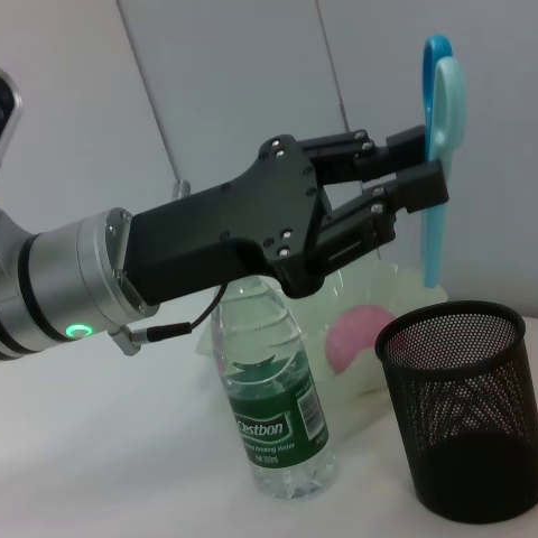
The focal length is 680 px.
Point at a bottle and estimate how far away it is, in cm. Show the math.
Location: (259, 353)
Opposite edges: (230, 401), (310, 374)
Span in pixels = √((310 − 230)² + (401 − 374)²) = 84 px
Actual span ≈ 5.6 cm
Depth = focal length × actual span ÷ span in pixels = 680 × 5.6 ÷ 84 = 45.3 cm
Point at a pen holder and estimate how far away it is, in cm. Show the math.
Location: (454, 465)
Opposite edges: (398, 424), (535, 402)
Span in pixels = √((535 − 398)² + (424 − 402)²) = 139 px
Actual span ≈ 7.5 cm
Depth = focal length × actual span ÷ span in pixels = 680 × 7.5 ÷ 139 = 36.7 cm
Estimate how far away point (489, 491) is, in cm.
38.1
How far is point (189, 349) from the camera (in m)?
0.747
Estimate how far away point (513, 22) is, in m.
0.495
